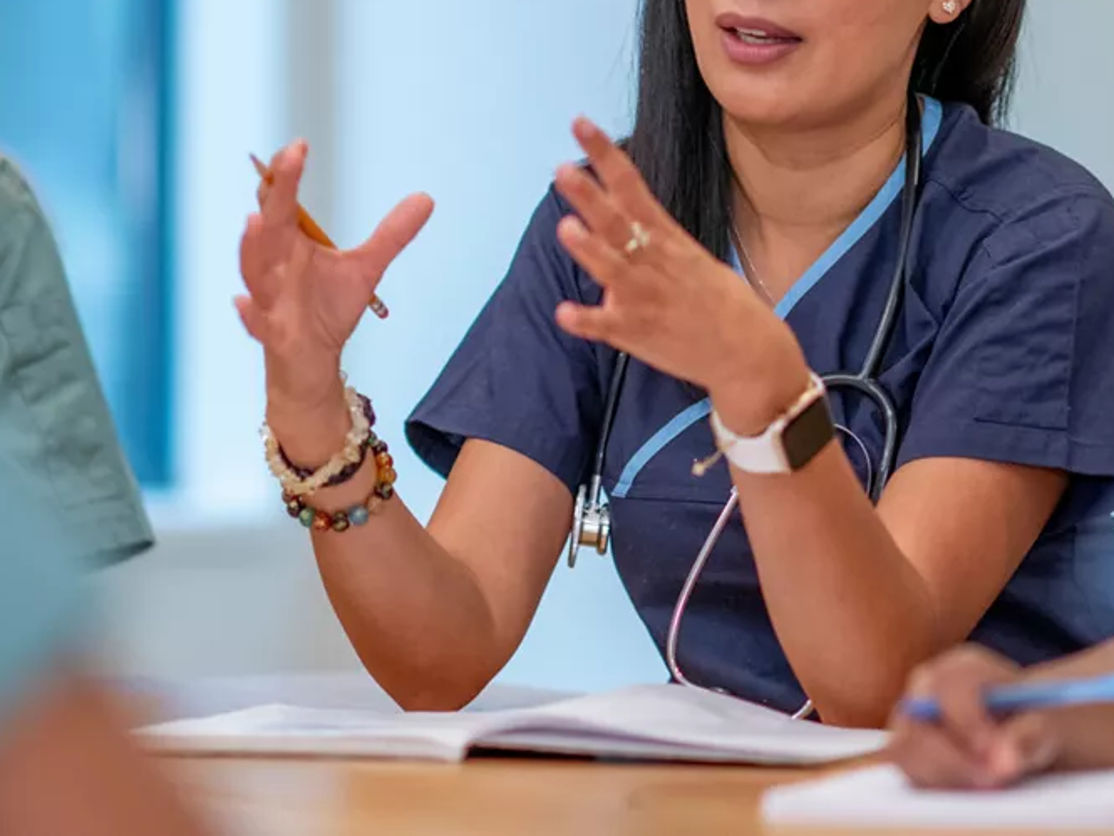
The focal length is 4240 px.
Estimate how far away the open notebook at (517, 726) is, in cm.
180.0
